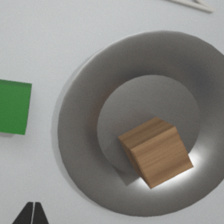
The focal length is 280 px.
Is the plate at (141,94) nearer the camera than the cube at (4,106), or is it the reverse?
cube
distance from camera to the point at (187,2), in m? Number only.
0.25
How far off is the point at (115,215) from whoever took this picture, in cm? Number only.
28
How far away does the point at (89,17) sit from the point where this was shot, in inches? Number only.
9
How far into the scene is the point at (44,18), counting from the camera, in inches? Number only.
9
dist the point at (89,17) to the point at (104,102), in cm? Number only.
7
